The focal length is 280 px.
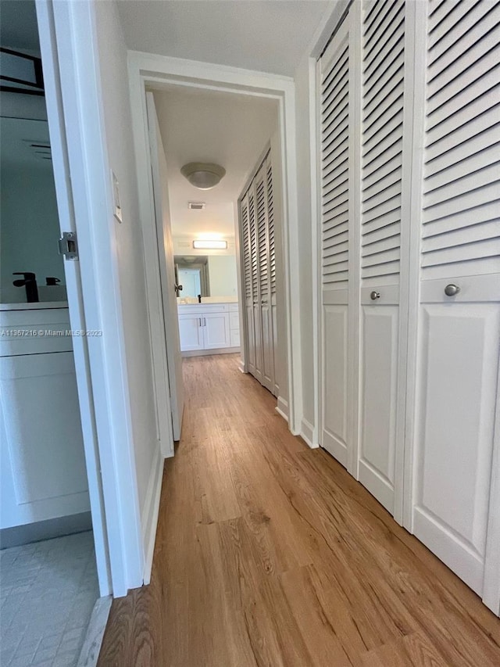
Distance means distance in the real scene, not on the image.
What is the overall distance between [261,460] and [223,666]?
90cm

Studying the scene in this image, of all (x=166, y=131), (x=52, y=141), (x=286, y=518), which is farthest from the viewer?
(x=166, y=131)

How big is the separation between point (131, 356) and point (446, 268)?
1.08 meters

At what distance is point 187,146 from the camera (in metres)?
2.44

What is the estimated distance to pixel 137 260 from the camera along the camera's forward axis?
1349mm

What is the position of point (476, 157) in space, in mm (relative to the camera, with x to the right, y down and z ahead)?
(605, -469, 742)

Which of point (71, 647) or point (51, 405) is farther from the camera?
point (51, 405)

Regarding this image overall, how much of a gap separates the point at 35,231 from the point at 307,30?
5.38 ft

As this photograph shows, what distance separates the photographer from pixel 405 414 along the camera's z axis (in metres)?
1.02

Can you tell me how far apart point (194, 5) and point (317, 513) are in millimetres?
2220

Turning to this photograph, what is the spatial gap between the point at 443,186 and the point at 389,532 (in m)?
1.21

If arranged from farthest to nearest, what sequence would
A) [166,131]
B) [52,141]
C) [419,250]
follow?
[166,131], [419,250], [52,141]

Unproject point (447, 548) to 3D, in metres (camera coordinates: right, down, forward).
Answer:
(0.63, 0.68, 0.89)

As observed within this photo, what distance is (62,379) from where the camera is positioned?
1037 mm

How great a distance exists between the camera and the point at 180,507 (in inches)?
48.7

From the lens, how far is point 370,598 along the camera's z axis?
0.82 meters

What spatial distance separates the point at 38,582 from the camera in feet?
3.03

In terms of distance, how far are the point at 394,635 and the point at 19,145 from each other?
2286 millimetres

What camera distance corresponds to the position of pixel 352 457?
135cm

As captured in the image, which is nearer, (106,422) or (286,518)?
(106,422)

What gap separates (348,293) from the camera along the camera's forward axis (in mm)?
1311

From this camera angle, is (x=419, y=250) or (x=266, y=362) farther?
(x=266, y=362)

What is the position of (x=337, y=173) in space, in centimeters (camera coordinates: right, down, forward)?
(42, -77, 135)
